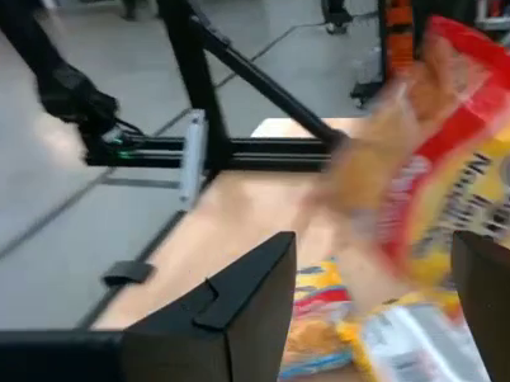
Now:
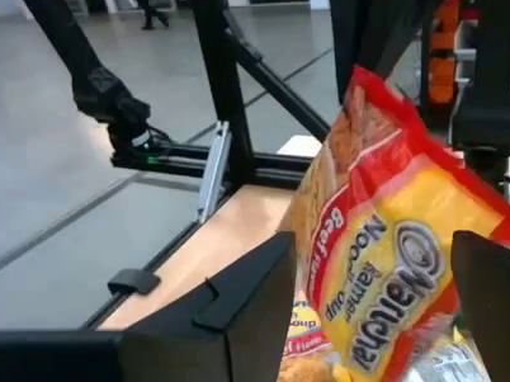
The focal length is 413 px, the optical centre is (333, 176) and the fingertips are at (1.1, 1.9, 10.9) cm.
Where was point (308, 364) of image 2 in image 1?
[313, 324]
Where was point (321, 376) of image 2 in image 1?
[326, 333]
